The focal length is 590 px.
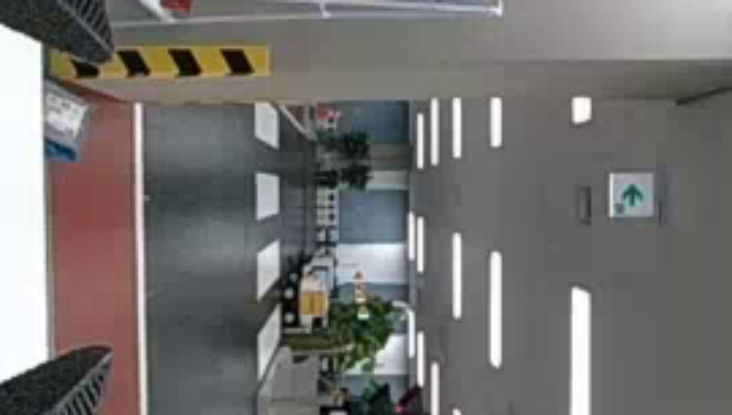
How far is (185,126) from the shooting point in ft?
12.704

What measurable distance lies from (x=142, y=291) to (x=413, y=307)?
10.344 meters

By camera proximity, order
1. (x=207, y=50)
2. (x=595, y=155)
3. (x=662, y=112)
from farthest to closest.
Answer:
1. (x=595, y=155)
2. (x=662, y=112)
3. (x=207, y=50)

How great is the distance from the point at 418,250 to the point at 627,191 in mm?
9583

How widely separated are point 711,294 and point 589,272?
53.02 inches

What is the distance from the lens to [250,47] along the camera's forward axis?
2057 millimetres

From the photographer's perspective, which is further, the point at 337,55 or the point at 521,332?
the point at 521,332

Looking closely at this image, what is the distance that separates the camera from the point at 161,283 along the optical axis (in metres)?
3.340

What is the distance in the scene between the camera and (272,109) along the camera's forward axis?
317.35 inches

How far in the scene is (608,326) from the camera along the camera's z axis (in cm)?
372.1

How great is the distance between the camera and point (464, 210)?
8.284 m

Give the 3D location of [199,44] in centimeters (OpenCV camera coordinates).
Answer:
(-59.3, -57.8, 205.5)

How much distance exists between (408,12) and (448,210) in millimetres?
7544

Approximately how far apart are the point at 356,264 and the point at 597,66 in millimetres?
11150

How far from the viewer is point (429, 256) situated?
11.310 meters

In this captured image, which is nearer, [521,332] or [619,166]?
[619,166]

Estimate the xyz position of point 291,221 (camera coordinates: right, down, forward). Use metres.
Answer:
(-1.282, 0.230, 10.023)

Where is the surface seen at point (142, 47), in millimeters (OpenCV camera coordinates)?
(-796, -570, 2049)

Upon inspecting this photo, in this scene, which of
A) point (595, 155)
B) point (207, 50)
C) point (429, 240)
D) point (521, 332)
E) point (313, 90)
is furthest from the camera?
point (429, 240)

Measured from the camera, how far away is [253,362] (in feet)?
21.362

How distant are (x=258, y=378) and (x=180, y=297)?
11.053 feet

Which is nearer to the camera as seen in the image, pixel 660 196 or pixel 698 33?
pixel 698 33

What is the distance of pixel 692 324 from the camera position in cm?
280.1
